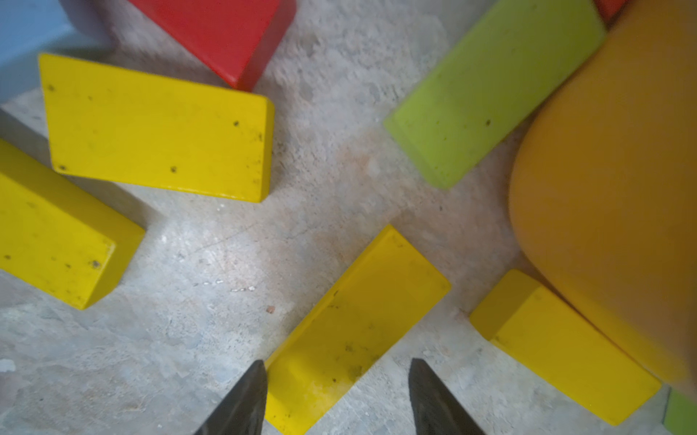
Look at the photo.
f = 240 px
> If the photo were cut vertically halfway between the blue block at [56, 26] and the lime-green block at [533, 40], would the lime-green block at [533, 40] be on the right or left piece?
Right.
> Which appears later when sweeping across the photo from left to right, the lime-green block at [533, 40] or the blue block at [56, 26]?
The lime-green block.
